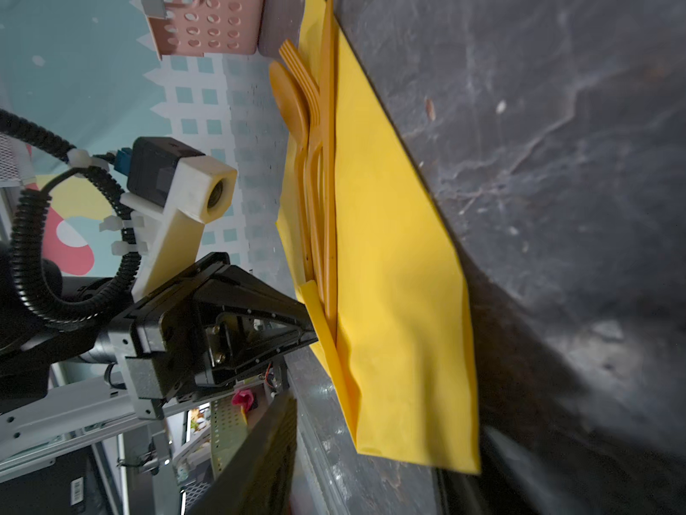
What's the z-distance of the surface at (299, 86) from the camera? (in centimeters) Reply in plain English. I'd estimate 16.0 cm.
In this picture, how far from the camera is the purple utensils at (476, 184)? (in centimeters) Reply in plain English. I can't tell, because I don't see any purple utensils.
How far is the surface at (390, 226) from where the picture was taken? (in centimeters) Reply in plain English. Around 10.8 cm.
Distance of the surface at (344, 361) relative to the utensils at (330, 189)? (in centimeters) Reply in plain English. Roughly 9.3 cm.
